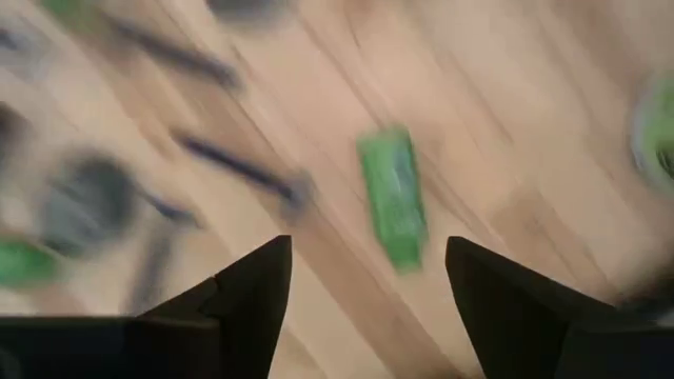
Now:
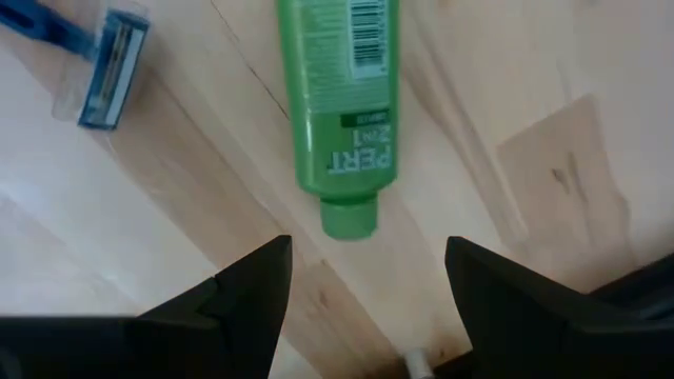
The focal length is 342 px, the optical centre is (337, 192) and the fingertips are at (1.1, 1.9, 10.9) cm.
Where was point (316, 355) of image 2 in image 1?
[395, 365]
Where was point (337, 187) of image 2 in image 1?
[396, 239]
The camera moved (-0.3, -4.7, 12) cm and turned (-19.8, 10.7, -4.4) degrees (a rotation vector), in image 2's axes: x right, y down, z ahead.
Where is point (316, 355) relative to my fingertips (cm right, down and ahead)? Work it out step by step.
Match in image 1: (395, 365)
Lens distortion: small
Without the rotation = (395, 365) rotated by (19.8, -10.7, 4.4) degrees = (320, 234)
Disparity in y = 234 - 355 = -121 px
Pixels from centre = 234 - 192 = 42 px
Depth = (focal length · move down - pixels from centre · move ahead) / disparity = (342 · (-4.7) - 42 · 12) / (-121) = (-1607.4 - 504) / (-121) = -2111.4 / (-121) = 17.4 cm
Right of the camera = (x - centre x) · depth / focal length = (316 - 337) · 17.4 / 342 = -1.1 cm
Down from the camera = (y - centre y) · depth / focal length = (355 - 192) · 17.4 / 342 = 8.3 cm
Offset = (right, down, depth) - fingertips = (-1.1, 8.3, 17.4) - (1.1, 1.9, 10.9) = (-2.2, 6.4, 6.5) cm
If I closed now, would that point be between the fingertips? no
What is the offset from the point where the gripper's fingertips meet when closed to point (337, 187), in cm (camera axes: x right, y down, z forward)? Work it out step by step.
Match in image 1: (396, 239)
Lens distortion: small
Without the rotation = (396, 239) rotated by (19.8, -10.7, 4.4) degrees = (332, 121)
Disparity in y = 121 - 187 = -66 px
Pixels from centre = 121 - 192 = -71 px
Depth = (focal length · move down - pixels from centre · move ahead) / disparity = (342 · (-4.7) - (-71) · 12) / (-66) = (-1607.4 - (-852)) / (-66) = -755.4 / (-66) = 11.4 cm
Right of the camera = (x - centre x) · depth / focal length = (337 - 337) · 11.4 / 342 = 0.0 cm
Down from the camera = (y - centre y) · depth / focal length = (187 - 192) · 11.4 / 342 = -0.2 cm
Offset = (right, down, depth) - fingertips = (0.0, -0.2, 11.4) - (1.1, 1.9, 10.9) = (-1.1, -2.1, 0.5) cm
If I closed now, would that point be between the fingertips? maybe
